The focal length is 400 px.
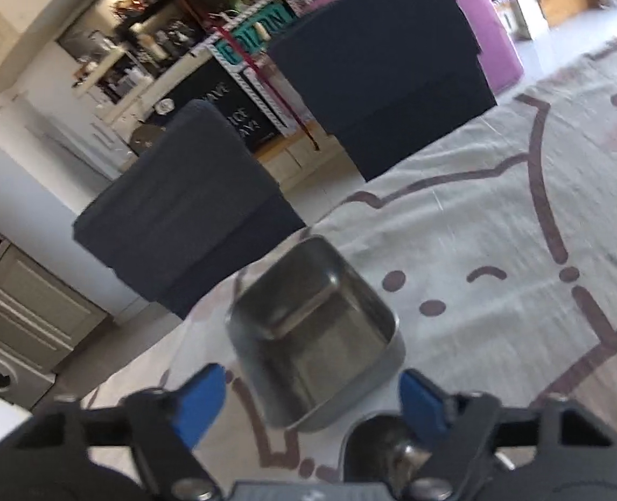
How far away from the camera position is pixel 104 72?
1.55m

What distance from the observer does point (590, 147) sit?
258 millimetres

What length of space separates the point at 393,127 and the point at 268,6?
1069 mm

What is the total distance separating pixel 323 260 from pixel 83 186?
6.834ft

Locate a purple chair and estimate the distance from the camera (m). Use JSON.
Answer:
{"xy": [485, 8], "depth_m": 1.366}

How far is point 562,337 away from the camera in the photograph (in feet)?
0.64

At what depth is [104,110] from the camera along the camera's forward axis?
1.66 metres

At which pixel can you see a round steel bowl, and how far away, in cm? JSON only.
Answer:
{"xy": [380, 447], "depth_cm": 19.4}

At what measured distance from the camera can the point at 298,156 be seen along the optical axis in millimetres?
1912

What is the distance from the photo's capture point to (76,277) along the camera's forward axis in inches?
78.78

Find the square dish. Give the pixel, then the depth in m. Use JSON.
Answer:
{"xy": [315, 342], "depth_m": 0.307}

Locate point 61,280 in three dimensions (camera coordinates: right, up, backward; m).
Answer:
(-1.425, -0.145, -1.992)

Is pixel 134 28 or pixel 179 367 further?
pixel 134 28

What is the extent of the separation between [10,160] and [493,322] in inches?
81.54

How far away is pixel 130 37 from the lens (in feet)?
5.10

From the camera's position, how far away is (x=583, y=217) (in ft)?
0.76

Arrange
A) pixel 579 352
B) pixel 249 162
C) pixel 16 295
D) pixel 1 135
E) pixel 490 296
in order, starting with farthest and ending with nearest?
pixel 16 295
pixel 1 135
pixel 249 162
pixel 490 296
pixel 579 352

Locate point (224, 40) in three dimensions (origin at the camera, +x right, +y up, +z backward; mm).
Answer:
(-354, 900, -1514)

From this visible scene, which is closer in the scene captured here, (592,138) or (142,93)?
(592,138)

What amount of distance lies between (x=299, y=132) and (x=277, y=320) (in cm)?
163.3
